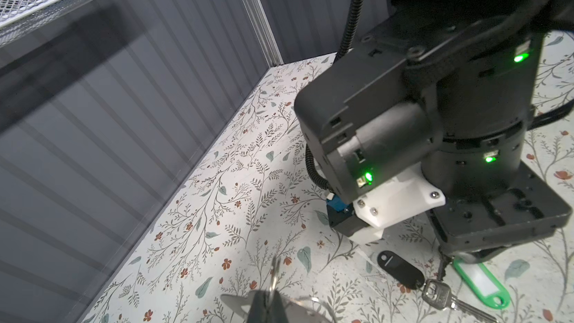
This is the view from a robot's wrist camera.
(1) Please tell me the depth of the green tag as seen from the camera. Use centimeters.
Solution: 22.3 centimetres.
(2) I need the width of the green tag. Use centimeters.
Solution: 2.4 centimetres.
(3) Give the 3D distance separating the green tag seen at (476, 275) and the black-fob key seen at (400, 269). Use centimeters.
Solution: 6.4 centimetres.
